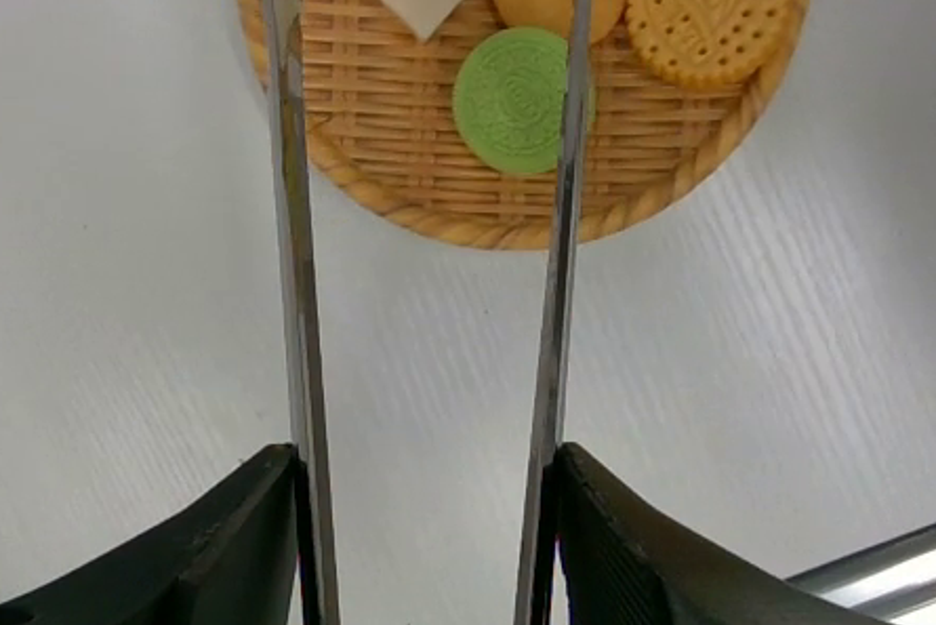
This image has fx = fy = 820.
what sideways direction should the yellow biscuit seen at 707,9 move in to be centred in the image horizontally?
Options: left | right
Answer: left
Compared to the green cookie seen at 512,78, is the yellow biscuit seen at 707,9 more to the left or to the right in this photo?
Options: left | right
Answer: right
